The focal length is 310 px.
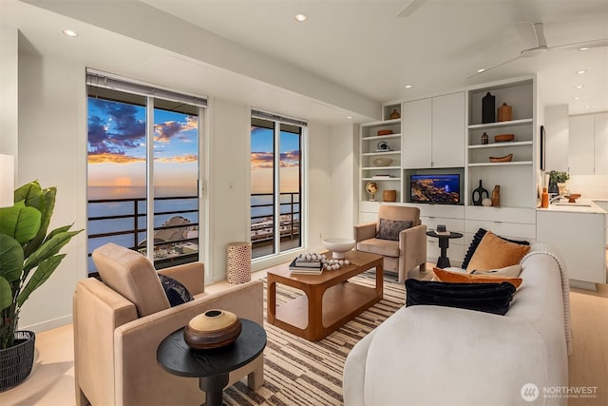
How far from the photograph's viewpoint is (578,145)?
6.28m

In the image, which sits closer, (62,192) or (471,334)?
(471,334)

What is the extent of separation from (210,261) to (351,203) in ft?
9.30

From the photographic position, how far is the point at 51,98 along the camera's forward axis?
277cm

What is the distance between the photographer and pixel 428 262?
5035mm

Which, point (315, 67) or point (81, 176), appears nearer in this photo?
point (81, 176)

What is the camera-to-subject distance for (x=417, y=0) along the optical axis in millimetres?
2082

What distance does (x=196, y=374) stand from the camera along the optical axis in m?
1.18

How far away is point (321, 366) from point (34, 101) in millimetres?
3215

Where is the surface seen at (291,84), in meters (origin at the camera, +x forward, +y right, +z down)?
(3.79, -0.16, -1.45)

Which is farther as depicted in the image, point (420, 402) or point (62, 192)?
point (62, 192)

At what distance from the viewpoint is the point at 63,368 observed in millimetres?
2207

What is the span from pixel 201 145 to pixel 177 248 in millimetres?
1787

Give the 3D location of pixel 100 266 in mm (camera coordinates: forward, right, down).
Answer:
(1704, -1118, 349)

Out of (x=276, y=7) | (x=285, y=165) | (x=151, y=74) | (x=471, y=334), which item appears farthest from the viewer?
(x=285, y=165)

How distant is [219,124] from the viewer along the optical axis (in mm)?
4102

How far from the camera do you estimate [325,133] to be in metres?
5.96

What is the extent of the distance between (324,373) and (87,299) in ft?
4.96

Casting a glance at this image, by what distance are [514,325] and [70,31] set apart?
3.23 metres

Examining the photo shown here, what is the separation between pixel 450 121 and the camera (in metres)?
4.84

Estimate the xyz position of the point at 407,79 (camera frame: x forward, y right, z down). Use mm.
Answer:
(4352, 1444, -1730)

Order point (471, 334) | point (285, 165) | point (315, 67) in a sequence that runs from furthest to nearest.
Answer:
point (285, 165) > point (315, 67) > point (471, 334)

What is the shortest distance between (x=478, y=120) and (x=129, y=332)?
5.33 metres
